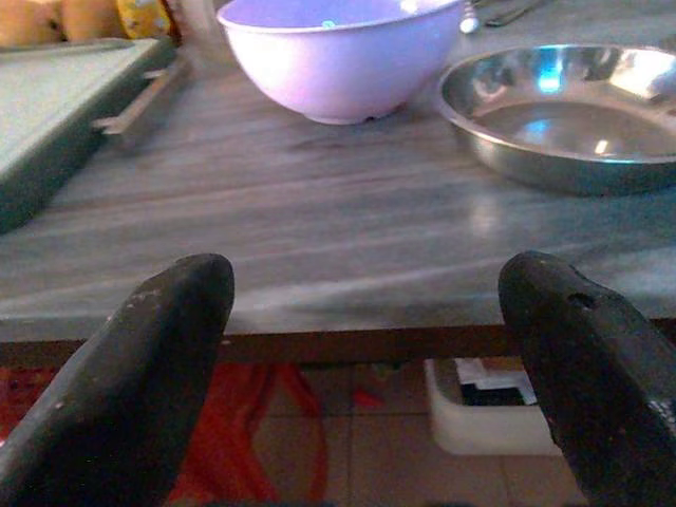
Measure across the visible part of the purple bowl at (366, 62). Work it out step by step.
Actual size ~ 11.0 cm
Opposite edges: (238, 62), (443, 62)
Size in the image = 443 - 238 = 205 px
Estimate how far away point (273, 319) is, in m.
0.154
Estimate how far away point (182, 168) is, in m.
0.236
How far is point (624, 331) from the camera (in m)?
0.068
